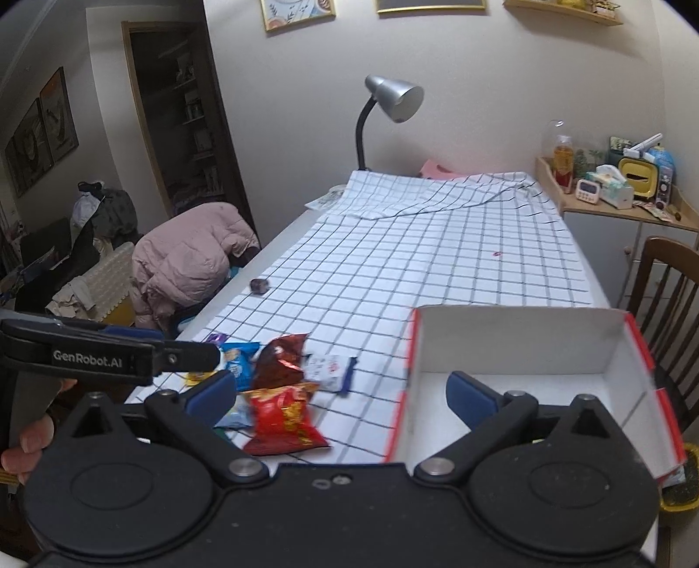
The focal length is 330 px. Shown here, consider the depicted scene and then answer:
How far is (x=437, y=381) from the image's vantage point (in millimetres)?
403

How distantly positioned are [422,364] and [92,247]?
2077 mm

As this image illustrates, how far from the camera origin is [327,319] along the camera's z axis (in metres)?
0.55

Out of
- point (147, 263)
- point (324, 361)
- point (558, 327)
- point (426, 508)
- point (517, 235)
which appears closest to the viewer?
point (426, 508)

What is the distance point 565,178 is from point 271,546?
1102 mm

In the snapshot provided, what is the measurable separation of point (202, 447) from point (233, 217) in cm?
133.1

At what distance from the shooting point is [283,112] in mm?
1167

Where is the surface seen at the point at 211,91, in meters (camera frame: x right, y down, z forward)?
(-1.195, -1.864, 2.327)

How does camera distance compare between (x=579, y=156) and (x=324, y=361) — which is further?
(x=579, y=156)

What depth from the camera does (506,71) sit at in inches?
32.12

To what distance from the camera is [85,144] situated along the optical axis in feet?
4.98

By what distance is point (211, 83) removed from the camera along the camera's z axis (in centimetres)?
227.9

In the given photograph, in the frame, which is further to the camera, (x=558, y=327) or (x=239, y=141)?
(x=239, y=141)

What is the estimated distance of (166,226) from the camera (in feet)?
3.81

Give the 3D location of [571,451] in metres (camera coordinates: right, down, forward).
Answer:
(0.050, 0.034, 0.053)

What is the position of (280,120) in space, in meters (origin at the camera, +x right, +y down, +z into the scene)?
(-0.262, -0.741, 1.192)

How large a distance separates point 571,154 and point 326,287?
850 mm

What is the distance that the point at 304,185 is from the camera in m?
1.34

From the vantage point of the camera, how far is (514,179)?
0.87 meters

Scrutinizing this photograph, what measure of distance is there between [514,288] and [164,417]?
58.7cm

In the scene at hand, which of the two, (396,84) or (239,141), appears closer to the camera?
(396,84)

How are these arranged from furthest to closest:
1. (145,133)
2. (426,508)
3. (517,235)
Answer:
(145,133)
(517,235)
(426,508)

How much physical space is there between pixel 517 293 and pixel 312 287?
0.39m
